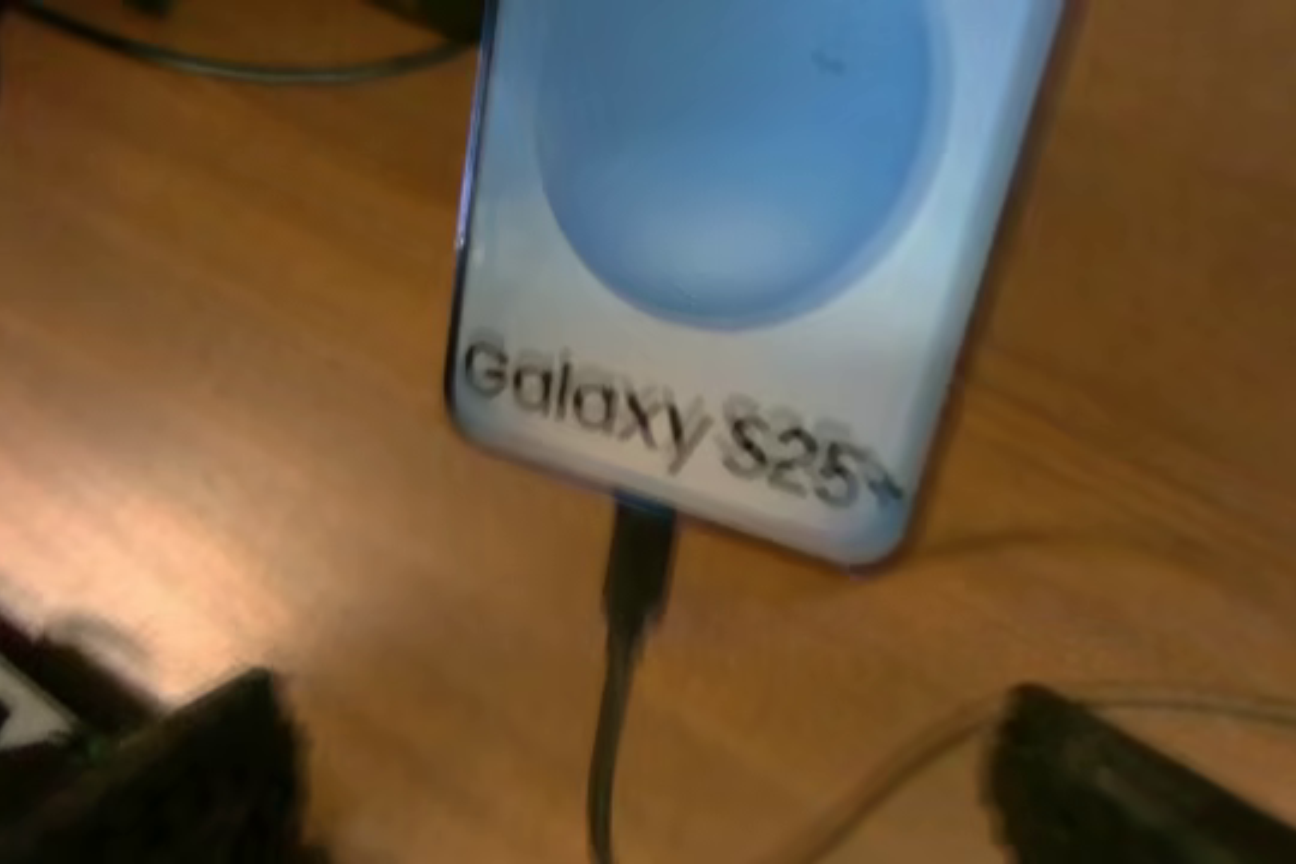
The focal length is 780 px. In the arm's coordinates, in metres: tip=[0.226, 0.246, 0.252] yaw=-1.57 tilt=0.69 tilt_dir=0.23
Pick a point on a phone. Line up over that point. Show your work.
Phone: pixel (740, 164)
Going straight down, the gripper lands at: (762, 648)
Gap right in the picture: about 0.012 m, ignoring height (the point only appears left of the landing spot because of the viewpoint)
Gap up in the picture: about 0.069 m
Picture right, in the arm's axes = (cos(yaw), sin(yaw)) = (cos(-1.57), sin(-1.57)) = (0.001, -1.000)
Picture up, in the arm's axes = (-sin(yaw), cos(yaw)) = (1.000, 0.001)
Move = gap right * picture right + gap up * picture up = 0.012 * (0.001, -1.000) + 0.069 * (1.000, 0.001) = (0.069, -0.012) m
Target = tip + move = (0.226, 0.246) + (0.069, -0.012) = (0.295, 0.234) m
Length of the move = sqrt(0.069^2 + (-0.012)^2) = 0.070 m
Lined up already (within 0.02 m)? 0.070 >= 0.02, so no
